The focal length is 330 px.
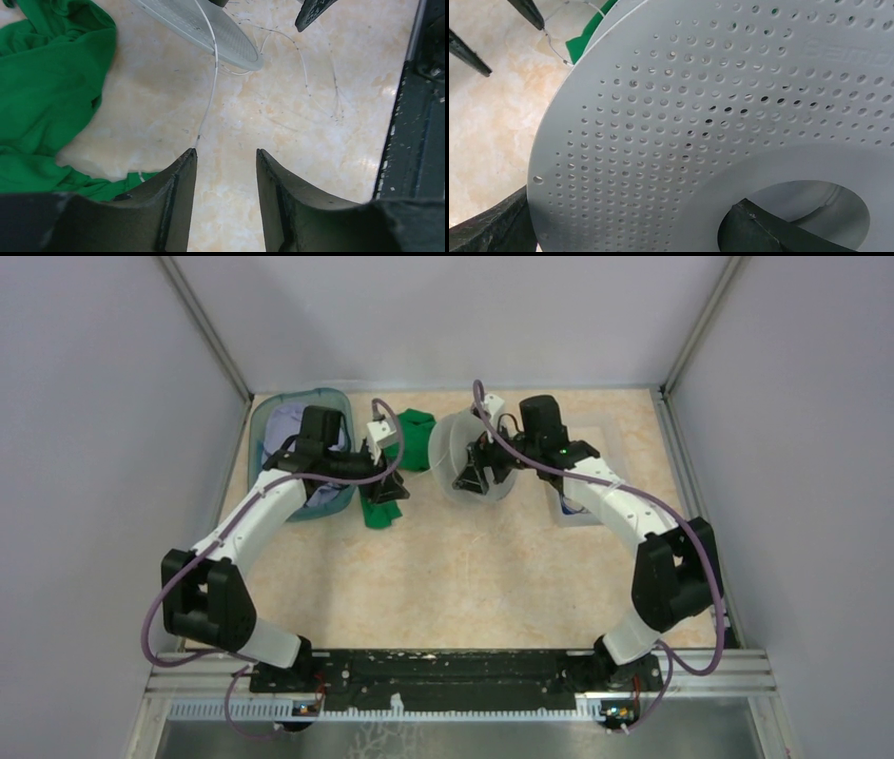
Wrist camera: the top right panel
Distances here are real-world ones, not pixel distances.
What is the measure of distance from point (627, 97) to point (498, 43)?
0.415 meters

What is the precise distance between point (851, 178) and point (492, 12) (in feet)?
1.595

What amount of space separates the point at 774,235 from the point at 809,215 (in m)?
0.046

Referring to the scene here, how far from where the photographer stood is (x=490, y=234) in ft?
0.273

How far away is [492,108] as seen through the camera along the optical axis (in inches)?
15.80

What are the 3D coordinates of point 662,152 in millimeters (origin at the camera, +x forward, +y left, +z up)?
(99, 3, -8)

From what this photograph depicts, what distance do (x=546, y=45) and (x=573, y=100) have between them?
0.358 meters

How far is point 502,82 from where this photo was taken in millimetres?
409

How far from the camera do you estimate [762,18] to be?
0.274 ft

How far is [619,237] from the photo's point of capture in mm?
114

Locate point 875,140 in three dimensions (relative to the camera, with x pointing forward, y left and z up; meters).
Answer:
(0.101, -0.059, -0.004)

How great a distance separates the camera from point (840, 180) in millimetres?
108

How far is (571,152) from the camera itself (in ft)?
0.323

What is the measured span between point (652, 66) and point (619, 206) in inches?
1.92

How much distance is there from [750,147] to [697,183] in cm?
2.0

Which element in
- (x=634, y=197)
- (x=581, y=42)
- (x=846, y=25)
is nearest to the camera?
(x=846, y=25)

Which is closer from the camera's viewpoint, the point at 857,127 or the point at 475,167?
the point at 857,127

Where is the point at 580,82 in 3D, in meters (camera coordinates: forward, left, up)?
(0.089, 0.025, 0.012)

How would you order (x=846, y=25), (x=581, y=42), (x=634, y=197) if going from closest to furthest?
(x=846, y=25), (x=634, y=197), (x=581, y=42)

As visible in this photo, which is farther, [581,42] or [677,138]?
[581,42]

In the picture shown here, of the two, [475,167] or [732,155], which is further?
[475,167]

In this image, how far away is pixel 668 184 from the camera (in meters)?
0.105

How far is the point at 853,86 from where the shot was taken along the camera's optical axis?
0.092 m
